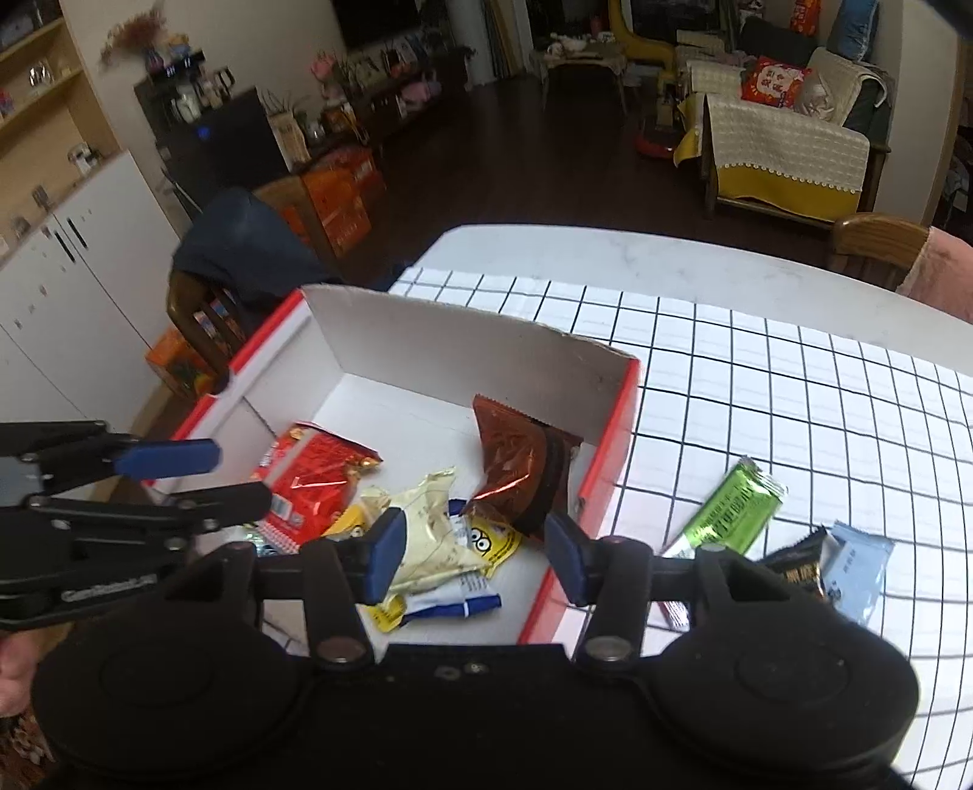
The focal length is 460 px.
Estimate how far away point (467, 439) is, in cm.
36.1
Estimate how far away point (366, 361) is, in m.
0.40
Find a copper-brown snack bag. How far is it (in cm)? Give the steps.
Location: (517, 465)
Edges: (489, 517), (533, 419)
Span in the image = sqrt((533 - 489)^2 + (517 - 419)^2) = 107 px
Real span: about 6.8 cm
Depth = focal length * real span / span in the image = 460 * 6.8 / 107 = 29.2 cm
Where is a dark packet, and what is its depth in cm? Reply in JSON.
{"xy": [797, 566], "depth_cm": 22.2}
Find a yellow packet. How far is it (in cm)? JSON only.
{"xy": [487, 541], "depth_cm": 29.5}
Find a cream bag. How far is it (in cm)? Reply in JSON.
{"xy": [426, 529], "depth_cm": 24.6}
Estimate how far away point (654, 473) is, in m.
0.32
